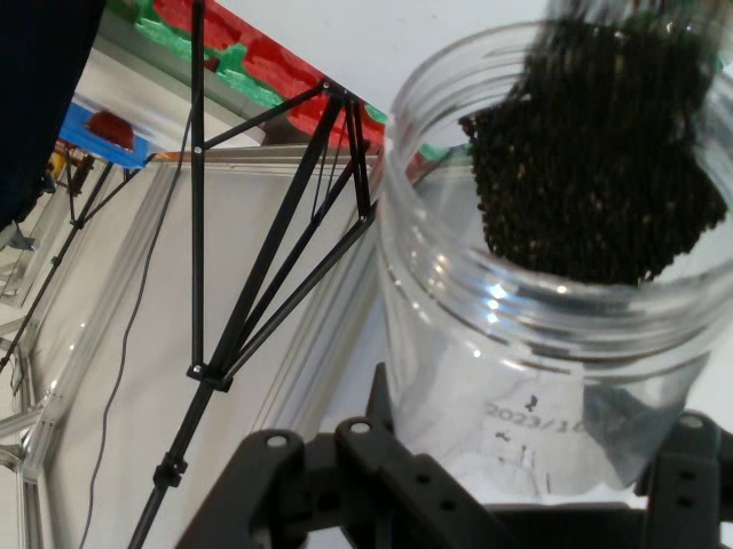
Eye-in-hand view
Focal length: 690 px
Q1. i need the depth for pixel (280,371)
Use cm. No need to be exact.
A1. around 122 centimetres

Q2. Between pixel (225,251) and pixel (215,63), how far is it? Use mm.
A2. around 682 millimetres

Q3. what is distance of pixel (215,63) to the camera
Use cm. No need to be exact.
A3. around 113 centimetres

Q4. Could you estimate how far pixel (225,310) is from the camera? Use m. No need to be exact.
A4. around 1.59 metres

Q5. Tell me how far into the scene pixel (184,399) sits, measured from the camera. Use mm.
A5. around 1551 millimetres

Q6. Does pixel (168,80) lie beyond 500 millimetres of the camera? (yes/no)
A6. yes

